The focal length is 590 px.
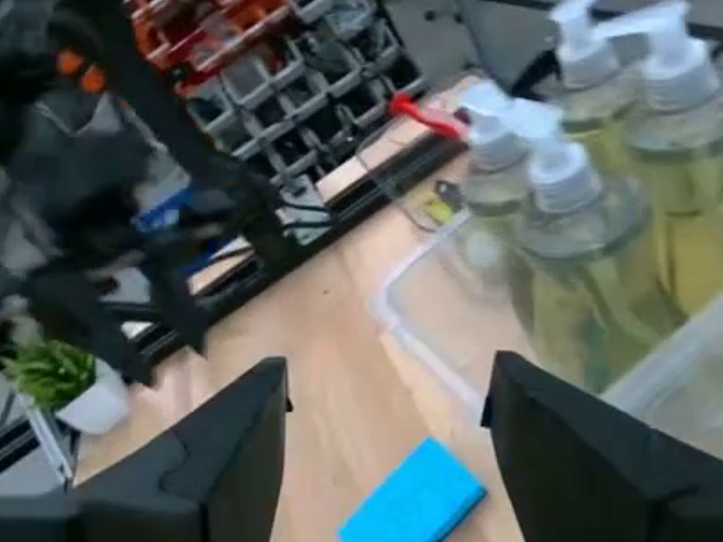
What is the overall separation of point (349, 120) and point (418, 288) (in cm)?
204.7

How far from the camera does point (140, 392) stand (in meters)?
0.754

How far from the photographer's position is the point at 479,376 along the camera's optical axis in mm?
497

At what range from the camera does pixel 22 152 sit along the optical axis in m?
0.344

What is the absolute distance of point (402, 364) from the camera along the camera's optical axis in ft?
1.821

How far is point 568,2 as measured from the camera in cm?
32.3

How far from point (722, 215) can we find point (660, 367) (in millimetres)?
91

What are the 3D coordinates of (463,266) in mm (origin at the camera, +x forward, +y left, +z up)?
(416, -71, 3)

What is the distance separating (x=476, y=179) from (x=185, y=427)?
0.284 metres

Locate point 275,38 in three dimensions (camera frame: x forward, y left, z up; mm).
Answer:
(2189, 328, 878)

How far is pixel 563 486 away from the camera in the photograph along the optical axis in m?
0.078

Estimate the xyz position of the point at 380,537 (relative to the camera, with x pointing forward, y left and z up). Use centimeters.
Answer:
(42.1, -1.3, -19.4)

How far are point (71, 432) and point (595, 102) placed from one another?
0.727 metres

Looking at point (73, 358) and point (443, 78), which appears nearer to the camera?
point (73, 358)

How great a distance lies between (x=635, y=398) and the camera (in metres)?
0.258

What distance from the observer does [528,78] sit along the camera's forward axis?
0.739 meters

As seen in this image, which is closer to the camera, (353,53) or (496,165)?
(496,165)

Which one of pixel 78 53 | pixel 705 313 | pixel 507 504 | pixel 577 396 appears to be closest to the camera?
pixel 577 396

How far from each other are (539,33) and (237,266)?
99.51 inches

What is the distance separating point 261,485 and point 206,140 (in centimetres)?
66.2

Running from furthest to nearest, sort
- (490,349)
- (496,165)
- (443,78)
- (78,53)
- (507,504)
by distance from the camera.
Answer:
(443,78) > (78,53) > (490,349) > (507,504) > (496,165)

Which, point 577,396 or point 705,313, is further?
point 705,313

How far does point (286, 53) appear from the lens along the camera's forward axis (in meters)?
2.199
